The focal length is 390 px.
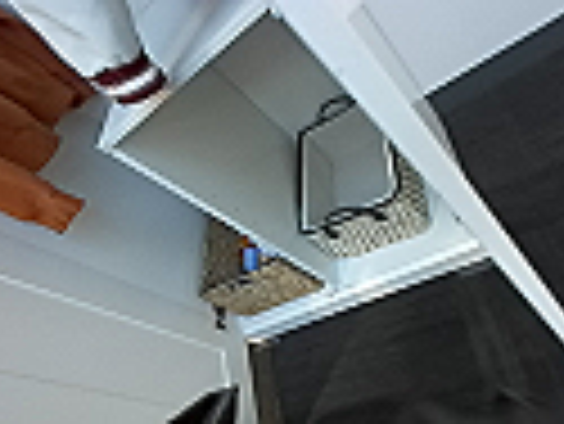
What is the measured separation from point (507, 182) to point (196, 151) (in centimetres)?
77.4

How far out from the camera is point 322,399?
1070mm

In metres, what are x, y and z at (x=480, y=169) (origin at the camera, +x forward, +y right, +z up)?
(1.058, 0.545, 0.117)

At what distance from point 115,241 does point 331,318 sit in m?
0.647

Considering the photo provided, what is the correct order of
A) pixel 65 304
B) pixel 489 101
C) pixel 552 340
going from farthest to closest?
pixel 489 101, pixel 65 304, pixel 552 340

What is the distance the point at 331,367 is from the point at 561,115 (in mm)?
901

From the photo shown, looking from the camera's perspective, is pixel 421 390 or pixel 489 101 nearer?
pixel 421 390

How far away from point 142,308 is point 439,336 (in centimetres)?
75.3

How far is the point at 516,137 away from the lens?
102.8 cm

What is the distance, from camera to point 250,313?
1.243m

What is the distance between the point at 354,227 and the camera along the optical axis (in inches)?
38.94

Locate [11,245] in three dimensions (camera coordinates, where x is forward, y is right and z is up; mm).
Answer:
(867, -584, -73)

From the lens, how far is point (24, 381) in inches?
30.74

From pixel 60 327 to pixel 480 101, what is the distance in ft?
4.144

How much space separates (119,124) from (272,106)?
574 mm

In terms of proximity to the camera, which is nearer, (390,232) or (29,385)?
(29,385)

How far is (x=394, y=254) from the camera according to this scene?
1.020m

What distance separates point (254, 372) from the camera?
4.168 ft

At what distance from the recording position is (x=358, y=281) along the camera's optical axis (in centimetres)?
105.8

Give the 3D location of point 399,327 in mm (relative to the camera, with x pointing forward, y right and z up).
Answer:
(1019, 308, -302)

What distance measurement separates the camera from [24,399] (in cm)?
76.6

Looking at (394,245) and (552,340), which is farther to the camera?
(394,245)

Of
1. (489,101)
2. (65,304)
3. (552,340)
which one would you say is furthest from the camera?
(489,101)
